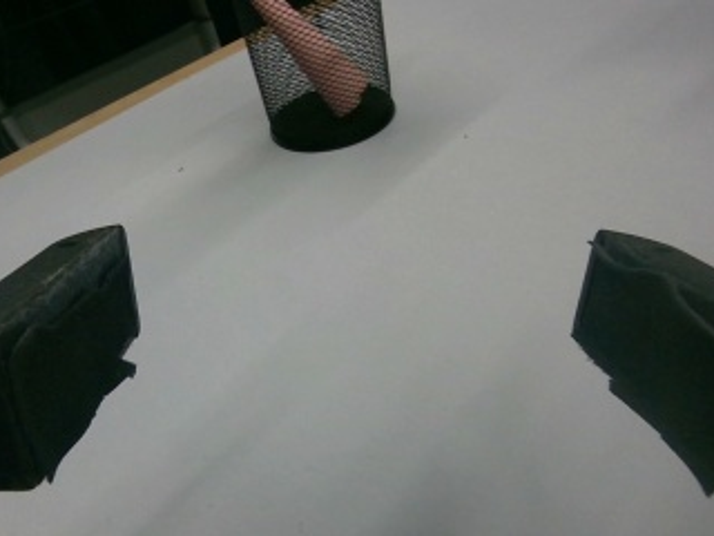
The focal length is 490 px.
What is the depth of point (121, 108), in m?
0.481
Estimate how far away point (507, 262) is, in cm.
19.6
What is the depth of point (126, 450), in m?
0.168
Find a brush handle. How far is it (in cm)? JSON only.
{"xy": [335, 77], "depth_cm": 26.7}
